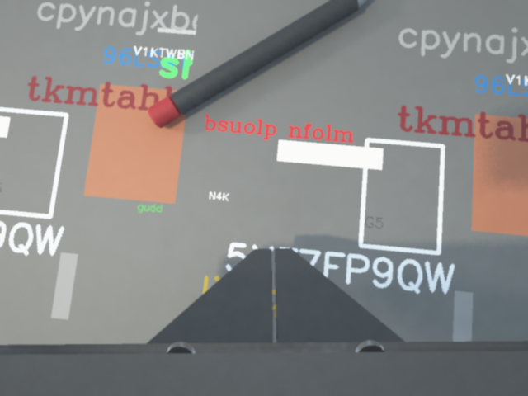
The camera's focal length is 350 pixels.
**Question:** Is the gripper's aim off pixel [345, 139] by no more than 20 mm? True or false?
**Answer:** false

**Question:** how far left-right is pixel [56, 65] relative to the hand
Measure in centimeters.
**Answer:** 9.3 cm left.

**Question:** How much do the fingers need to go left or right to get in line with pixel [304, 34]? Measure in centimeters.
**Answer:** Roughly 1.2 cm right.

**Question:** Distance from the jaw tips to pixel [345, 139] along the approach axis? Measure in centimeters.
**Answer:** Close to 3.8 cm.

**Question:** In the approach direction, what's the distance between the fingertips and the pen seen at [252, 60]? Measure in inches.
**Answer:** The pen seen at [252, 60]: 1.7 in.

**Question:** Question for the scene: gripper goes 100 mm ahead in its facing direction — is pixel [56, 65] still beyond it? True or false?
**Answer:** false

